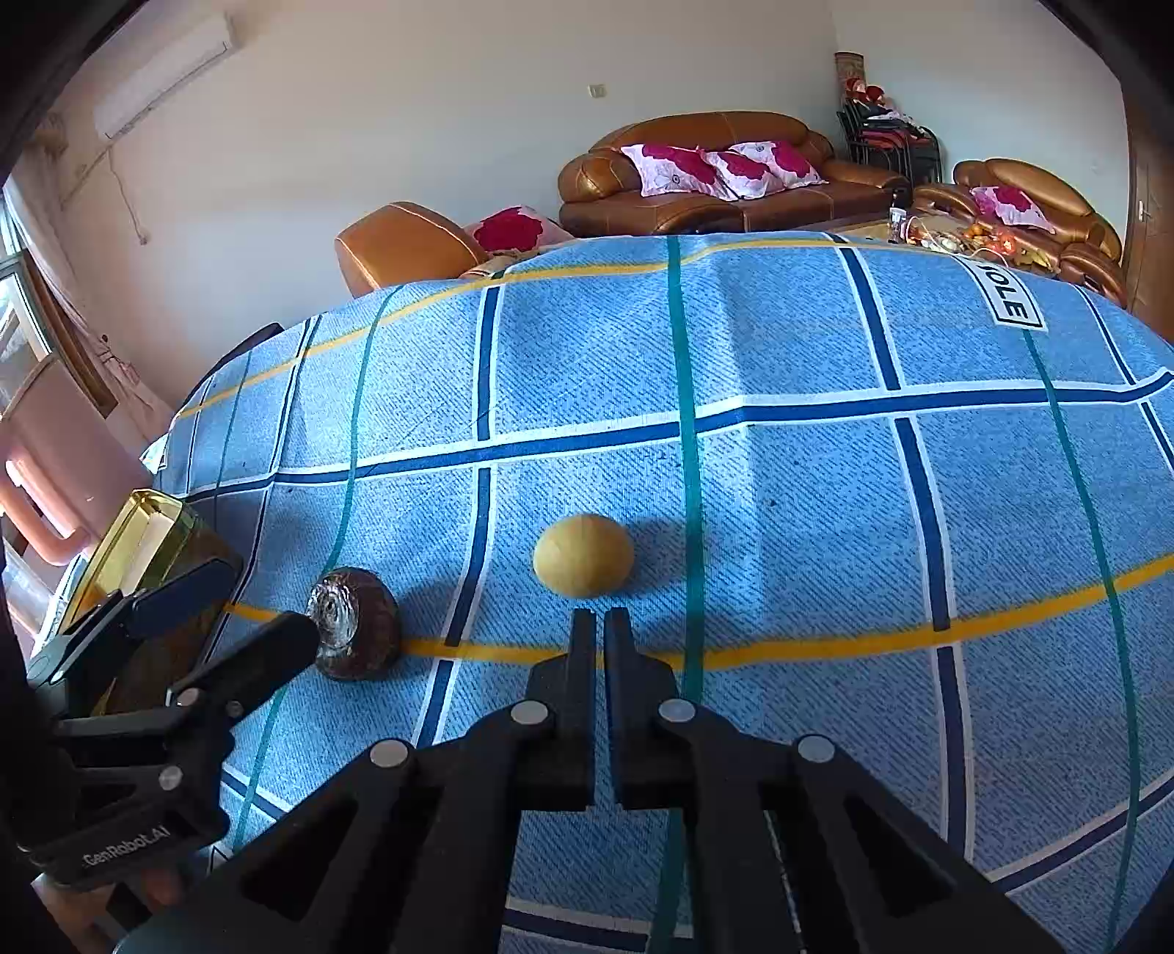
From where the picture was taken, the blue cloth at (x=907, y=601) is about 10.3 centimetres away.
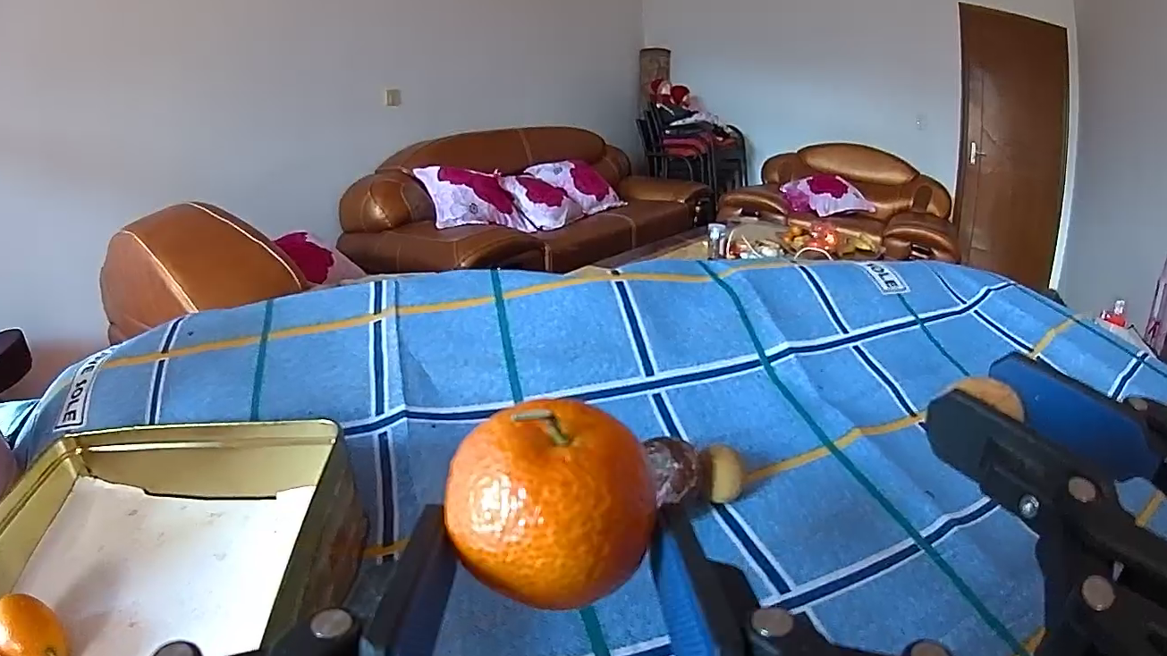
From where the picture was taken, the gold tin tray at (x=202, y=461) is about 23.7 centimetres away.
